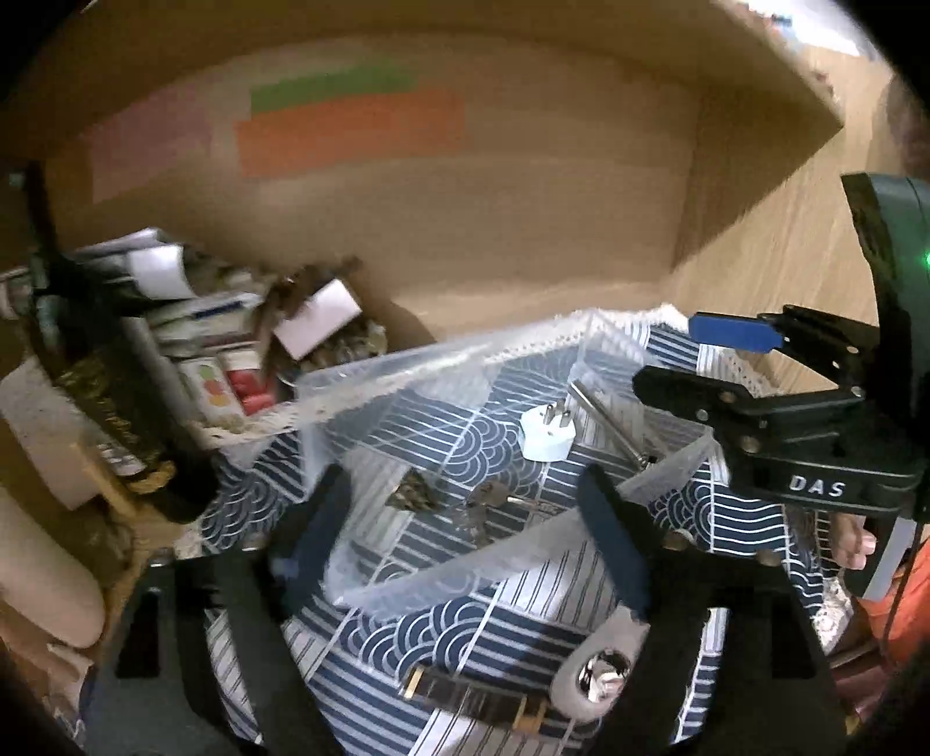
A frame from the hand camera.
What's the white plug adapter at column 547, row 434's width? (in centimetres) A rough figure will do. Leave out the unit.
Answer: 4
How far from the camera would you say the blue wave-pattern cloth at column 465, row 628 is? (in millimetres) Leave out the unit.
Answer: 169
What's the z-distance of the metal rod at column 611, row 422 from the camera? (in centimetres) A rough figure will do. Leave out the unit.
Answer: 29
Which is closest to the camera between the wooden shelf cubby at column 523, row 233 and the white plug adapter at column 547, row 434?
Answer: white plug adapter
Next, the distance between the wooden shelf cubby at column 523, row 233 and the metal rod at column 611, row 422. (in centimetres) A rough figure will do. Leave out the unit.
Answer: 22
